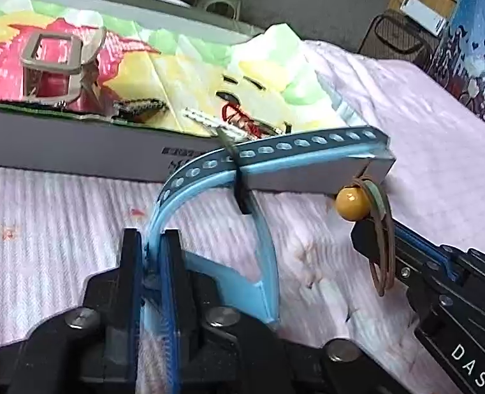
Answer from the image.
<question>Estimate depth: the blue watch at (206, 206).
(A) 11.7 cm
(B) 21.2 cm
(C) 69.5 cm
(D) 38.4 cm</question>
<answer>(B) 21.2 cm</answer>
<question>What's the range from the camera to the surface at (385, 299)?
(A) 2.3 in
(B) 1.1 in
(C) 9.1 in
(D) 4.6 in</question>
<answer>(C) 9.1 in</answer>
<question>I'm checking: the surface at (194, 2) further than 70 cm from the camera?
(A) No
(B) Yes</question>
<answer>(B) Yes</answer>
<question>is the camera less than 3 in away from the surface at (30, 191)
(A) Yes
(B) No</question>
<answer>(B) No</answer>
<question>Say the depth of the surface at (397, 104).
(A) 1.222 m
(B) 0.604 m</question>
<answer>(B) 0.604 m</answer>
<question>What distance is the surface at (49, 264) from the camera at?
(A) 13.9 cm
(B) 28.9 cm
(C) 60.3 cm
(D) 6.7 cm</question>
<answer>(A) 13.9 cm</answer>
